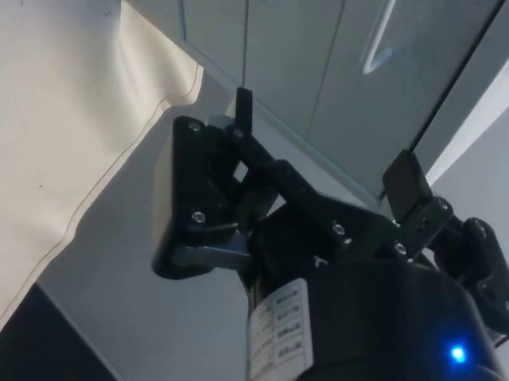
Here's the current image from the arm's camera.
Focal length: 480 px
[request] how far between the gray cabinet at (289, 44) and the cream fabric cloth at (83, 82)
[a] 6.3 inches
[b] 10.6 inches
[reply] b
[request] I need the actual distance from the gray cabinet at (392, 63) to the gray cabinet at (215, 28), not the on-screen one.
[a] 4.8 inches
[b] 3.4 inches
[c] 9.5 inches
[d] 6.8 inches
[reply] d
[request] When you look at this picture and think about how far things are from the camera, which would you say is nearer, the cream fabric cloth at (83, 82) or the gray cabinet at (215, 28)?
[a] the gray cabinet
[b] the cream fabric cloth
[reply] a
